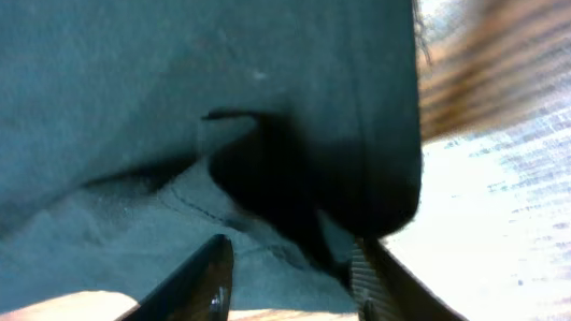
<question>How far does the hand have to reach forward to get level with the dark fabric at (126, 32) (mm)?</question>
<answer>41</answer>
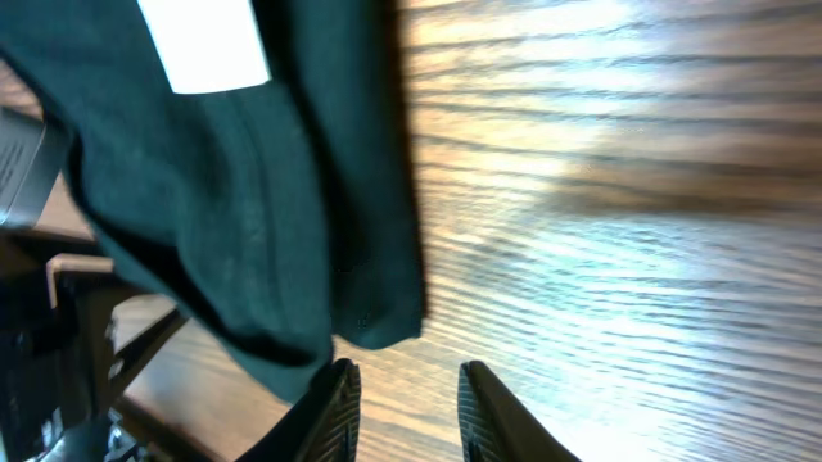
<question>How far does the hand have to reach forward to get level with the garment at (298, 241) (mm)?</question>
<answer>53</answer>
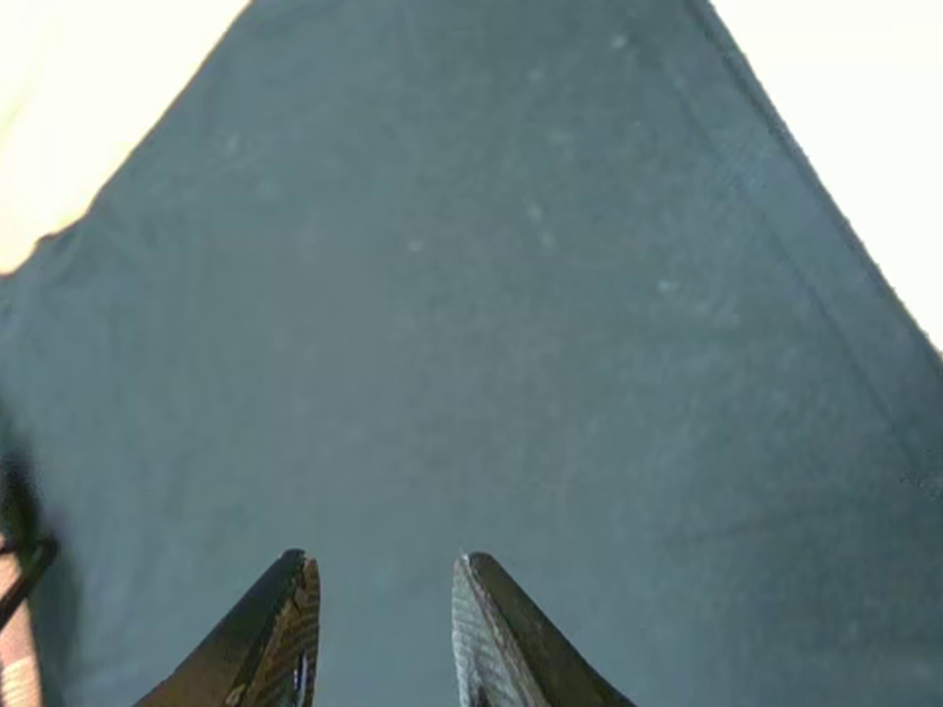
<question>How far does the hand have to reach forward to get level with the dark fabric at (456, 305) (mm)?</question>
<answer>198</answer>
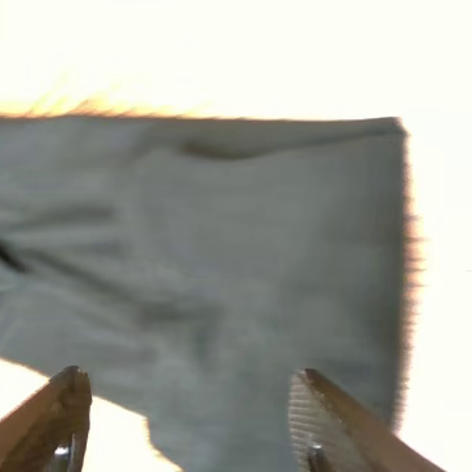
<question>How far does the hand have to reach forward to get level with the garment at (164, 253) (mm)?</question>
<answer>167</answer>
